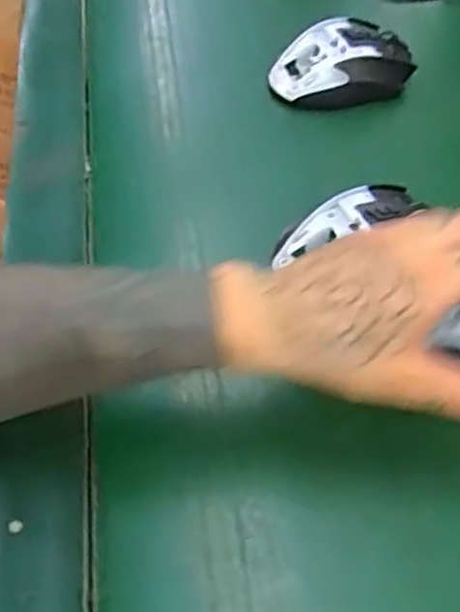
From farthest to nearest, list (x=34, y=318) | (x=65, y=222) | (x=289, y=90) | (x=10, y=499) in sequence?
(x=289, y=90) → (x=65, y=222) → (x=10, y=499) → (x=34, y=318)

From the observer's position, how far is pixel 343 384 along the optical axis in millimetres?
357

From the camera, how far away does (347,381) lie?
35.6 centimetres

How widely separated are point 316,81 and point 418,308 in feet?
0.92

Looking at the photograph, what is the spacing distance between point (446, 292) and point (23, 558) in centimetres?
23.1

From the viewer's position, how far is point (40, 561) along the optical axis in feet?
1.21

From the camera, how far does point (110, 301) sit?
346 millimetres

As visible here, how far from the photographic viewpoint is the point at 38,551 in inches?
14.54

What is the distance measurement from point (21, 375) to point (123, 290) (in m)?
0.06

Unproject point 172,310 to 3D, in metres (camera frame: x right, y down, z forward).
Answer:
(-0.026, 0.002, 0.342)

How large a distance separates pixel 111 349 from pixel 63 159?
21.7 centimetres

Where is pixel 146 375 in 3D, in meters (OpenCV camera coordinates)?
(-0.039, 0.032, 0.364)

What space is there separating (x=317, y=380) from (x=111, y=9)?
18.17 inches

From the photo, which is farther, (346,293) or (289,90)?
(289,90)

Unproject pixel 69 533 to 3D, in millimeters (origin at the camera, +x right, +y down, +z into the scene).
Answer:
(-76, 107, 372)

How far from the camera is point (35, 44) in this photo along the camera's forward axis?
0.59 meters

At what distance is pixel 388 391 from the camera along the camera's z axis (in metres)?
0.36

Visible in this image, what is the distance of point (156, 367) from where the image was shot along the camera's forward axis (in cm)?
35.9

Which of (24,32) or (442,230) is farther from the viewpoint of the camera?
(24,32)

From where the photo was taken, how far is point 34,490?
1.240 feet

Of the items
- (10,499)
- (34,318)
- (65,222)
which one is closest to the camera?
(34,318)

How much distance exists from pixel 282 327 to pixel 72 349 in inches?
3.70

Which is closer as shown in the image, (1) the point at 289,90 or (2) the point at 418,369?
(2) the point at 418,369
